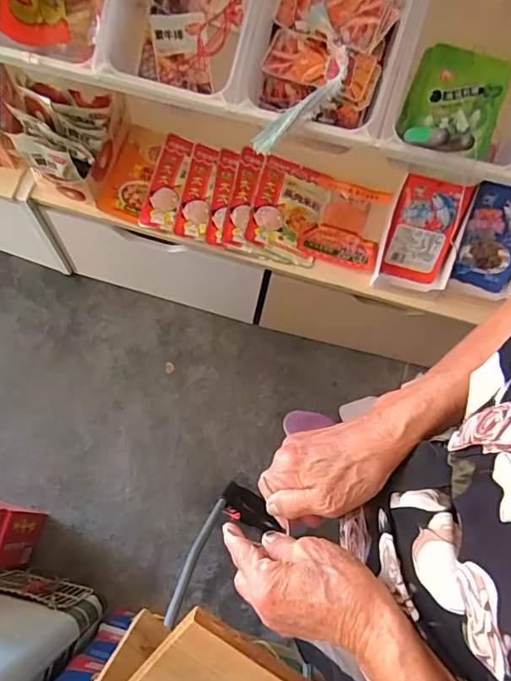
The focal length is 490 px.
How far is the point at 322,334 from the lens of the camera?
1.23m

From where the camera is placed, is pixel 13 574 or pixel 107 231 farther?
pixel 107 231

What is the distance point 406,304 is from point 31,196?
0.76 metres

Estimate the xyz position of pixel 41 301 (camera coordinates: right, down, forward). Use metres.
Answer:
(-0.562, -0.094, 1.273)

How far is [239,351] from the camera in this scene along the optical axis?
1.27 metres

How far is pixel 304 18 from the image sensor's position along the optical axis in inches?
30.28

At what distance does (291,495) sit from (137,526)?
880mm

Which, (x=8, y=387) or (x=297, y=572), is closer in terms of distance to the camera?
(x=297, y=572)

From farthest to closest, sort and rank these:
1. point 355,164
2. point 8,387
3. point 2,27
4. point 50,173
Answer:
1. point 8,387
2. point 355,164
3. point 50,173
4. point 2,27

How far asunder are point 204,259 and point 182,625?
81.8 cm

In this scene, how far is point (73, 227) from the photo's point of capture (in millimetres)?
1068

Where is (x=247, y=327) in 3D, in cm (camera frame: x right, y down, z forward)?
(-2.7, -2.3, 127.7)

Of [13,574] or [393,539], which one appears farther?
[13,574]

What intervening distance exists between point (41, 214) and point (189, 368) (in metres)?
0.48

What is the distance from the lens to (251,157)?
3.301 ft

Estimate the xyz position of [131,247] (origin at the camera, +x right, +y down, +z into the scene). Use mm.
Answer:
(-270, -189, 1075)

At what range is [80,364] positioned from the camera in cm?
122.8

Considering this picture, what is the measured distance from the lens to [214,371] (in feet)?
4.09

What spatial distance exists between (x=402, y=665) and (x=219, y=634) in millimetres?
141

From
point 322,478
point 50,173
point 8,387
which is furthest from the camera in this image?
point 8,387

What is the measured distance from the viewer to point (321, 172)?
41.36 inches

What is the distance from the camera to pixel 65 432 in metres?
1.17

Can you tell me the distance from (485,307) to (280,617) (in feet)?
2.58
